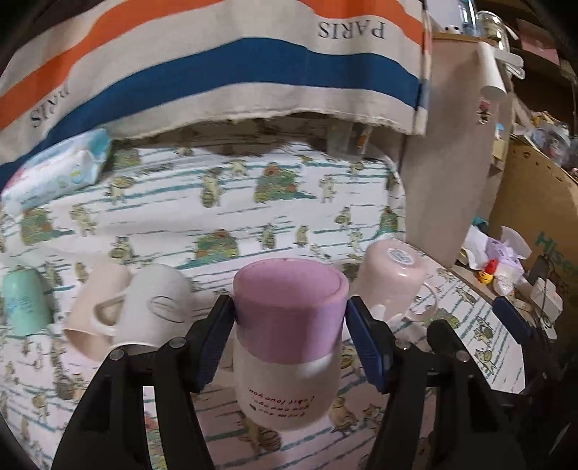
Compute the depth of the spot at (385, 331) in camera coordinates. In centimeters, please.
8.2
Seen from the camera, which is farther off, the spot at (326, 364) or the spot at (113, 334)?
spot at (113, 334)
I'd like the distance from the camera to the spot at (450, 156). In centimeters, please.
32.9
